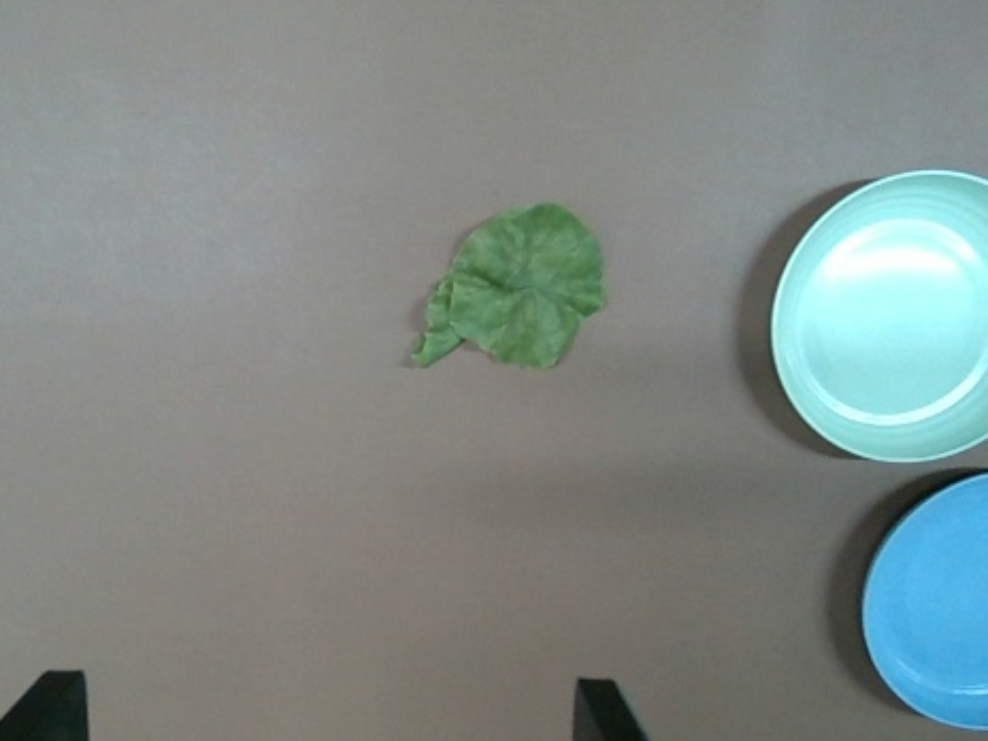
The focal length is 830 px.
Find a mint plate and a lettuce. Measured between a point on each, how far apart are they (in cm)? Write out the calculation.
Mint plate: at (914, 314), depth ≈ 57.4 cm
Lettuce: at (518, 286), depth ≈ 57.2 cm
Offset in the image plane ≈ 28.0 cm
Depth offset = 57.4 − 57.2 = 0.2 cm
Total distance = √(offset in the image plane² + depth offset²) = √(28.0² + 0.2²) = 28.0 cm
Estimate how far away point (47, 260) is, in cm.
58.5
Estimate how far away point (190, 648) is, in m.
0.63
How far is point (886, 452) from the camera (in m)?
0.57
